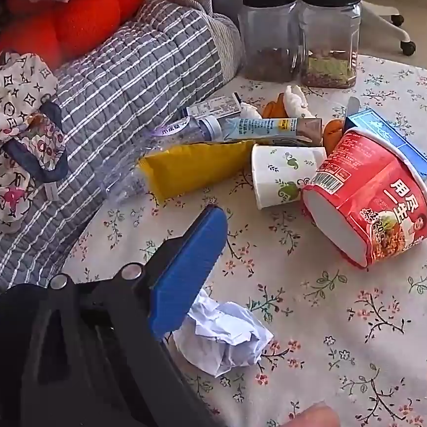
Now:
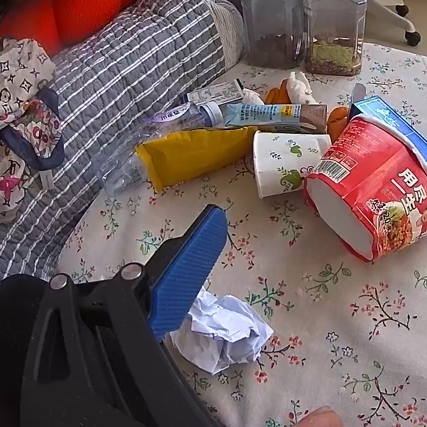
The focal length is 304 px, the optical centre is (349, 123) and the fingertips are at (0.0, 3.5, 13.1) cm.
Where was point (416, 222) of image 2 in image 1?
[408, 230]
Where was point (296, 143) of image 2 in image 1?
[292, 156]
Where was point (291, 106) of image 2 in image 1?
[288, 119]
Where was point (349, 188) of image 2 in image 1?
[343, 198]
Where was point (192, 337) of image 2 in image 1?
[195, 341]
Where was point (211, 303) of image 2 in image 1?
[213, 308]
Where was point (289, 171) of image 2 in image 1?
[286, 183]
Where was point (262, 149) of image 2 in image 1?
[260, 162]
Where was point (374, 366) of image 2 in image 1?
[370, 368]
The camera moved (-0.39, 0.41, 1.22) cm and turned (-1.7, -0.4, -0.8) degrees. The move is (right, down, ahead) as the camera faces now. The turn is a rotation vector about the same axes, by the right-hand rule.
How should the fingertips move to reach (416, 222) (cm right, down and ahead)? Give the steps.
In image 1: (408, 230)
Lens distortion: small
Corrected for the turn = (408, 230) rotated by (1.7, 0.4, 0.8) degrees = (408, 221)
Disparity in x = 408 - 416 = -8 px, too small to triangulate
Depth ≈ 24.8 cm
Right of the camera ≈ 5.8 cm
Down from the camera ≈ 8.5 cm
From the fingertips = (right, down, depth) - fingertips = (5.8, 8.5, 24.8) - (0.0, 3.5, 13.1) = (5.8, 5.0, 11.7) cm
Between the fingers? no
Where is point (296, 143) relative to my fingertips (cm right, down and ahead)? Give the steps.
In image 1: (292, 156)
Lens distortion: small
Corrected for the turn = (292, 156) rotated by (1.7, 0.4, 0.8) degrees = (294, 146)
Disparity in y = 146 - 143 = 3 px, too small to triangulate
Depth ≈ 30.4 cm
Right of the camera = (x - centre x) · depth / focal length = (296 - 349) · 30.4 / 304 = -5.3 cm
Down from the camera = (y - centre y) · depth / focal length = (143 - 123) · 30.4 / 304 = 2.0 cm
From the fingertips = (right, down, depth) - fingertips = (-5.3, 2.0, 30.4) - (0.0, 3.5, 13.1) = (-5.3, -1.5, 17.3) cm
Between the fingers? no
